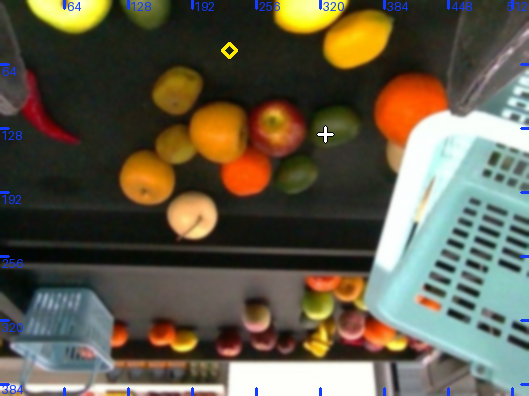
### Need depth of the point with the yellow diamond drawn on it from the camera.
Approx. 63 cm.

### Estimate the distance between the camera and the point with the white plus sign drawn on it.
Approx. 70 cm.

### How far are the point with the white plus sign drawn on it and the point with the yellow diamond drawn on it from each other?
Approx. 18 cm.

